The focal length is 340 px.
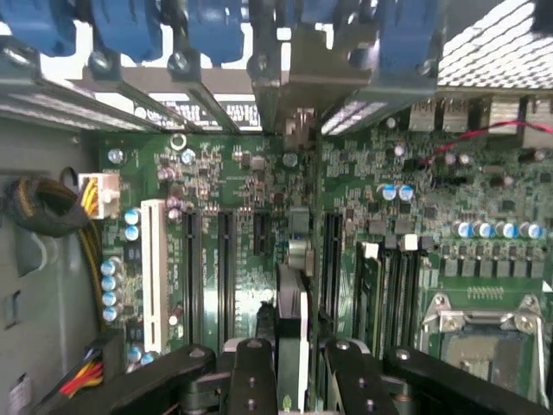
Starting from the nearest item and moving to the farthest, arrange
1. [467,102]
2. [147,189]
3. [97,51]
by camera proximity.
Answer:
1. [97,51]
2. [467,102]
3. [147,189]

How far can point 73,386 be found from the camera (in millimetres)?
165

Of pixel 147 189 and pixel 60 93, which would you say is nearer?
pixel 60 93

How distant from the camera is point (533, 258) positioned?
20.2 centimetres

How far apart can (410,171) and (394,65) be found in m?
0.126

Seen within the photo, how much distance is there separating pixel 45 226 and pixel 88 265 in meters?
0.064

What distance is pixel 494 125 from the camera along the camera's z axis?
6.09 inches

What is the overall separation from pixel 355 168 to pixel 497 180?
8.1 centimetres

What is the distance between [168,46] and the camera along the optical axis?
0.269 ft

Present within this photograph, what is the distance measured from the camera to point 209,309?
203 mm

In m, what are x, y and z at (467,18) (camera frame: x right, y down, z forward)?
(0.050, -0.050, 0.088)

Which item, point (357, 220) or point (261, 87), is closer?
point (261, 87)

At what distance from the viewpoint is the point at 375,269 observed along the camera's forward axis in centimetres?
18.0

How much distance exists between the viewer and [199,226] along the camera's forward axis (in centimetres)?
19.8

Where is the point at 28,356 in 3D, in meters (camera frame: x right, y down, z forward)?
(-0.112, 0.066, 0.153)

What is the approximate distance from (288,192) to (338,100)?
0.314 ft

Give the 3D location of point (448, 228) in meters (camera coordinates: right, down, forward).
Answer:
(0.102, 0.010, 0.200)

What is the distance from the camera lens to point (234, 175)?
0.646 ft

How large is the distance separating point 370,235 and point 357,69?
13.0cm

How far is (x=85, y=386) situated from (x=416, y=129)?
0.220 metres

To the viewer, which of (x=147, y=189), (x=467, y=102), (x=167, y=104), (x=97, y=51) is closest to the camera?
(x=97, y=51)

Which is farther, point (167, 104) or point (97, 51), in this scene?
point (167, 104)

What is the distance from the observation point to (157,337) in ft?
0.633
